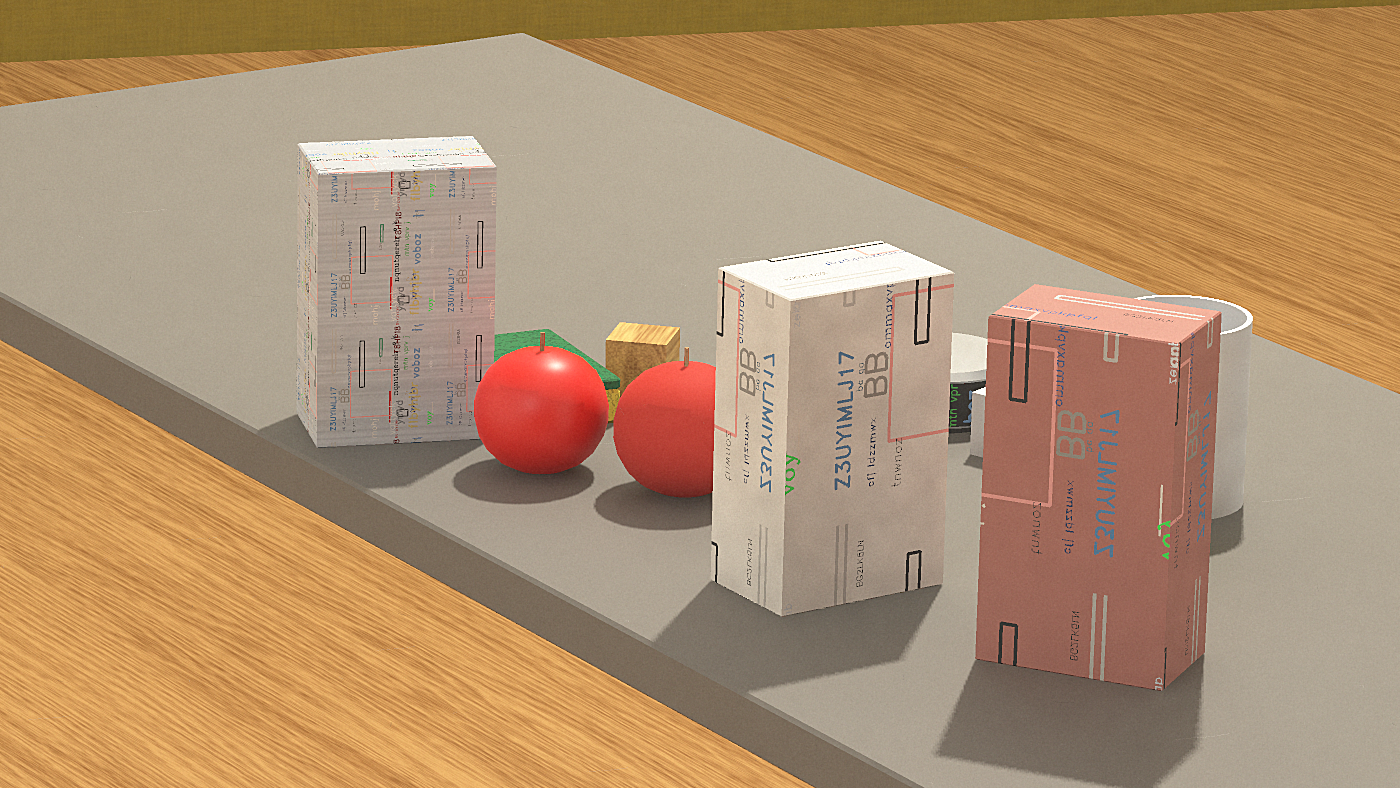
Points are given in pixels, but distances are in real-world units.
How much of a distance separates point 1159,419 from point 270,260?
2.836 ft

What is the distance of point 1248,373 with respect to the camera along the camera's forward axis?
133.47 inches

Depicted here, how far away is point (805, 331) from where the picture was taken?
3187mm

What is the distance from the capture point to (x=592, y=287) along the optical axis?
12.379 feet

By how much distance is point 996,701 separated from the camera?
3.119 metres

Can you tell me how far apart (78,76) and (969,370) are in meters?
3.422

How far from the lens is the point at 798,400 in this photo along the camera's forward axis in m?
3.196

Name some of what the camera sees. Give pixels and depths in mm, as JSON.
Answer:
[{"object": "box", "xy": [831, 426], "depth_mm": 3213}]

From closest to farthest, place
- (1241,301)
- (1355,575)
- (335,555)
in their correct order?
(1355,575), (335,555), (1241,301)

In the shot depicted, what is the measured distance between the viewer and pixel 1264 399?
3.595 m

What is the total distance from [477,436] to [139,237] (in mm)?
437

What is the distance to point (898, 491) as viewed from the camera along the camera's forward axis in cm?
324.8

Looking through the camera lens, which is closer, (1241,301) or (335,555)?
(335,555)

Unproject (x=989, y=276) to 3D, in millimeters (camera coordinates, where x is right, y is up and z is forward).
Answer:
(173, 70, 3814)

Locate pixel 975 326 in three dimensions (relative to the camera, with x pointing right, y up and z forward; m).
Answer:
(0.160, 0.039, 3.716)

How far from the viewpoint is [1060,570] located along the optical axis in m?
3.142

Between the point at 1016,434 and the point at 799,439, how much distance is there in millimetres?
128

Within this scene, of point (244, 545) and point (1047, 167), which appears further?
point (1047, 167)
